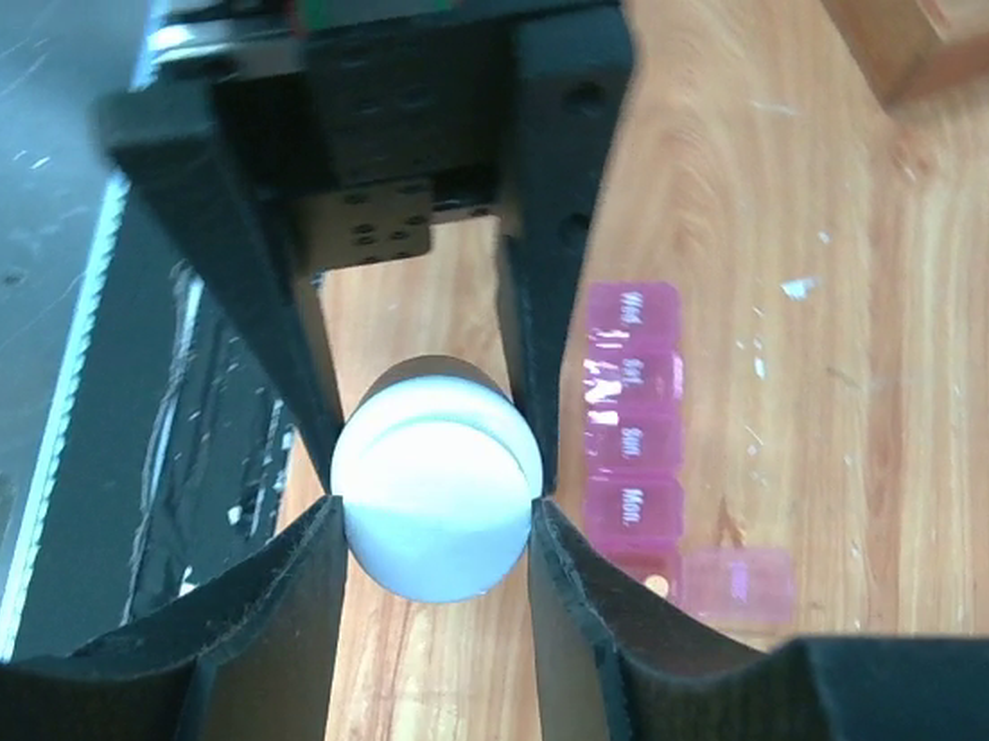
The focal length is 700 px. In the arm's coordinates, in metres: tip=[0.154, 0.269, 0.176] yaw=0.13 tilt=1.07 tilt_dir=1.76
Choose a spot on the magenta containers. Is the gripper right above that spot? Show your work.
Magenta containers: at (632, 449)
Going straight down, the gripper lands at: (438, 517)
Error right in the image ≈ 0.059 m
Error up in the image ≈ 0.038 m
Image right, in the arm's axes = (cos(yaw), sin(yaw)) = (cos(0.13), sin(0.13)) = (0.992, 0.130)
Image up, in the arm's axes = (-sin(yaw), cos(yaw)) = (-0.130, 0.992)
Move = error right × image right + error up × image up = 0.059 × (0.992, 0.130) + 0.038 × (-0.130, 0.992) = (0.054, 0.045) m
Target = tip + move = (0.154, 0.269) + (0.054, 0.045) = (0.208, 0.314) m
Length of the move = √(0.054² + 0.045²) = 0.070 m
Lined up (within 0.02 m)? 0.070 ≥ 0.02, so no
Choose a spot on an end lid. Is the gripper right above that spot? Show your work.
End lid: at (736, 584)
Going straight down, the gripper lands at: (438, 517)
Error right in the image ≈ 0.097 m
Error up in the image ≈ -0.018 m
Image right, in the arm's axes = (cos(yaw), sin(yaw)) = (cos(0.13), sin(0.13)) = (0.992, 0.130)
Image up, in the arm's axes = (-sin(yaw), cos(yaw)) = (-0.130, 0.992)
Move = error right × image right + error up × image up = 0.097 × (0.992, 0.130) + (-0.018) × (-0.130, 0.992) = (0.099, -0.005) m
Target = tip + move = (0.154, 0.269) + (0.099, -0.005) = (0.253, 0.264) m
Length of the move = √(0.099² + (-0.005)²) = 0.099 m
Lined up (within 0.02 m)? 0.099 ≥ 0.02, so no
